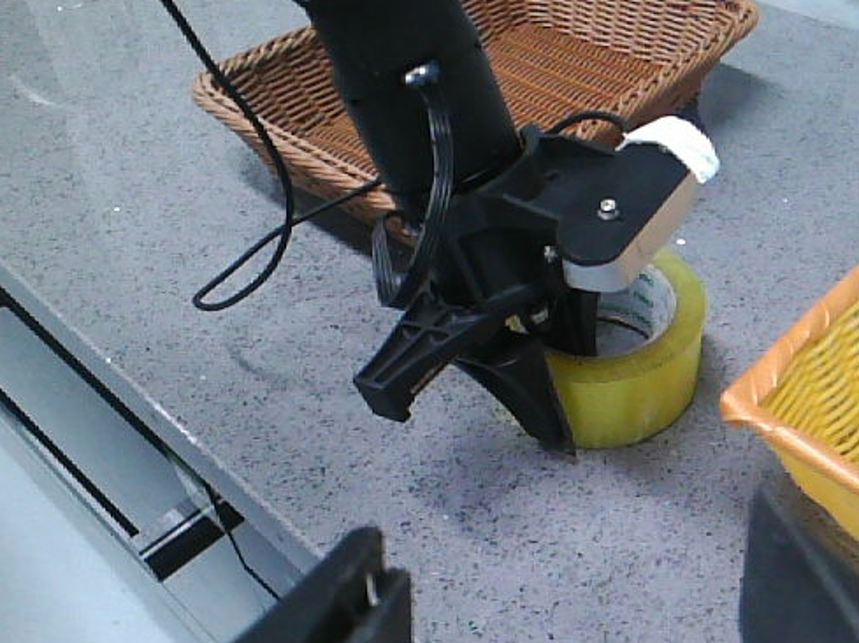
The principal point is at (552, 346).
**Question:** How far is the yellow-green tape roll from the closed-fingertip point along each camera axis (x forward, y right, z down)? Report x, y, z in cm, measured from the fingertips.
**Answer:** (27.4, 2.8, -0.9)

